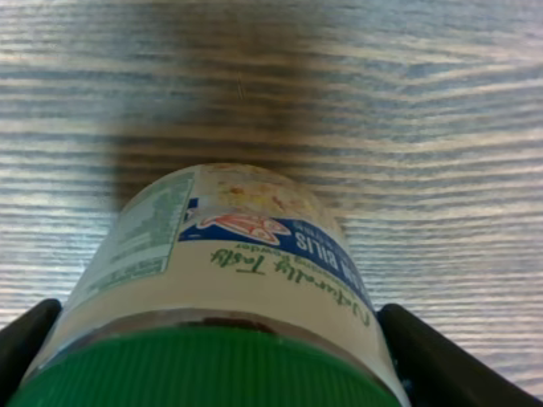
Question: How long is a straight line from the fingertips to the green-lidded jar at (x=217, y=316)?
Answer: 0.037 metres

